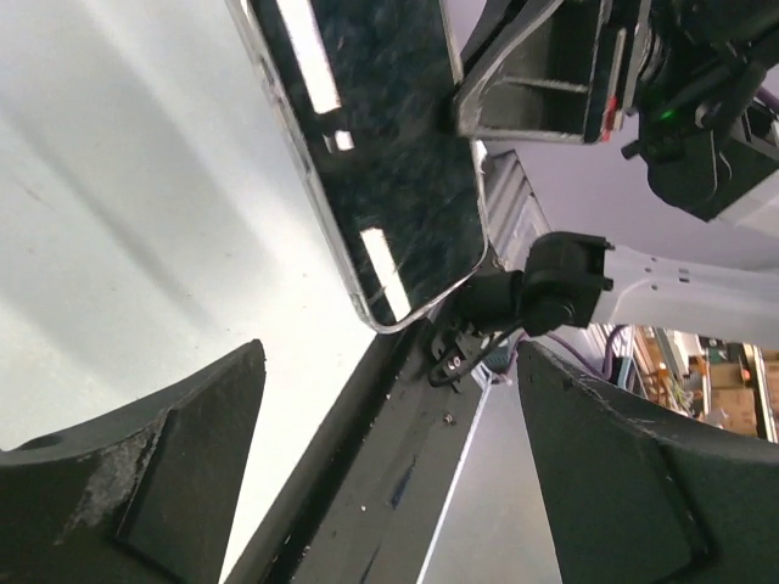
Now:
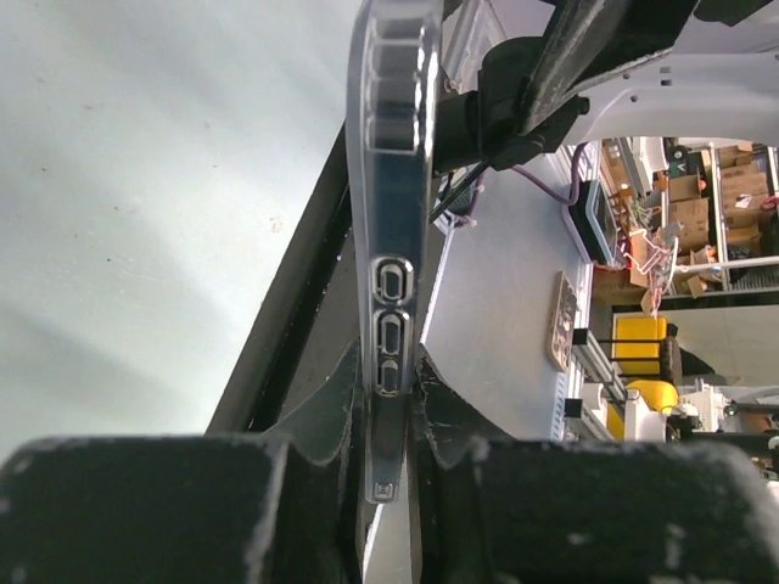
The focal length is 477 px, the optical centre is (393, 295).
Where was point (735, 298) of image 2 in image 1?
out of view
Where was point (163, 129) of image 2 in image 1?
[273, 275]
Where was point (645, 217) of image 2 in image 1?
[686, 400]
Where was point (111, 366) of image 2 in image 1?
hidden
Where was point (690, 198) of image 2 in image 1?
[734, 387]
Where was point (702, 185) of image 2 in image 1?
[746, 375]
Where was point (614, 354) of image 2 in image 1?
hidden
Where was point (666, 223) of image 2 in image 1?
[709, 409]
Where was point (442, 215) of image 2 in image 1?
[480, 368]
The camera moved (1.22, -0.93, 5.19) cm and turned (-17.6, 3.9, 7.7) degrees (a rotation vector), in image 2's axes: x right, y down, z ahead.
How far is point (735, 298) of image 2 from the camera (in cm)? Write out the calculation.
Match in image 1: out of view, so can't triangulate
Estimated depth ≈ 391.1 cm
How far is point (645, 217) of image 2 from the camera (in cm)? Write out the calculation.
Match in image 1: (686, 400)
Lens distortion: small
With the camera's turn undone = (686, 400) rotated by (17.6, -3.9, -7.7) degrees = (642, 215)
Parallax in x = 642 − 645 = -3 px, too small to triangulate
Estimated depth ≈ 382.1 cm
